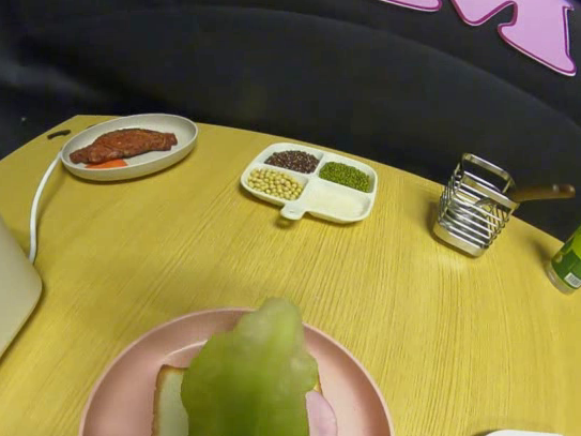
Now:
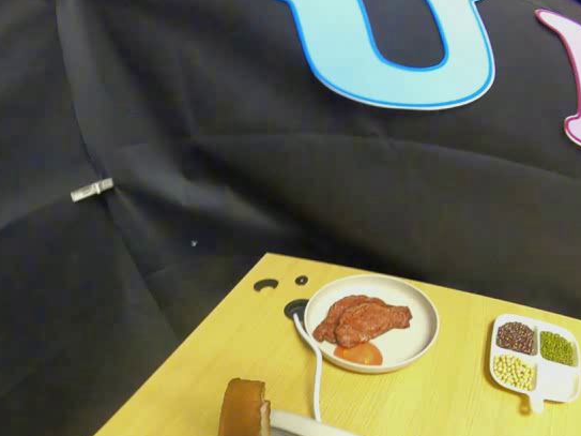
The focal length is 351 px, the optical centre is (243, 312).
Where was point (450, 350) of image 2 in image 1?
[207, 166]
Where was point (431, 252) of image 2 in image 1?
[220, 99]
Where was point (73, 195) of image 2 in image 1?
out of view
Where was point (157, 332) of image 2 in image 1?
out of view
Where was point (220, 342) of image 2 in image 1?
out of view
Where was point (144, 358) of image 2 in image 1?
out of view
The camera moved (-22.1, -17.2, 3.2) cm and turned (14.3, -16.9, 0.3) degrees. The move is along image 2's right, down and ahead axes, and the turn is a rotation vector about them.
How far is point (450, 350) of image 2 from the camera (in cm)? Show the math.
Match in image 1: (207, 166)
Lens distortion: too large to triangulate
Estimated depth ≈ 45.8 cm
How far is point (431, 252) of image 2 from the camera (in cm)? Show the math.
Match in image 1: (220, 99)
Lens distortion: too large to triangulate
Estimated depth ≈ 57.1 cm
